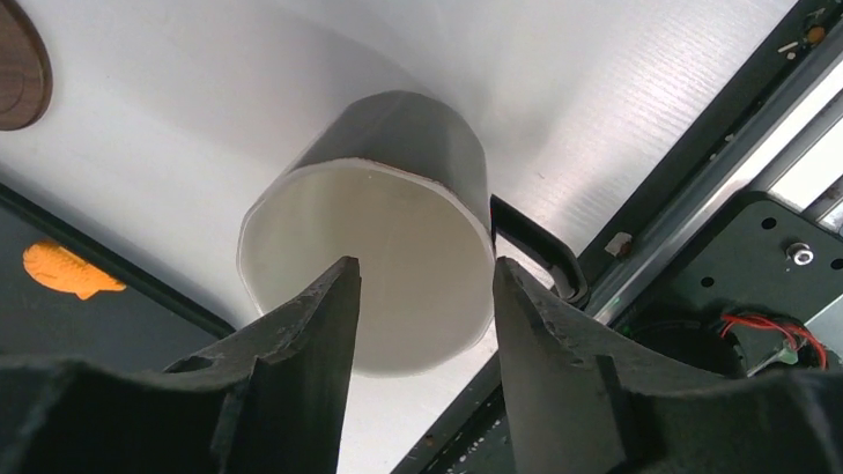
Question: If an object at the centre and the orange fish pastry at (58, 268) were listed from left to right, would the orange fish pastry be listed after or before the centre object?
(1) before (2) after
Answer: 1

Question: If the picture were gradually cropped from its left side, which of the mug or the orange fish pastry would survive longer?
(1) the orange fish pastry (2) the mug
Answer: 2

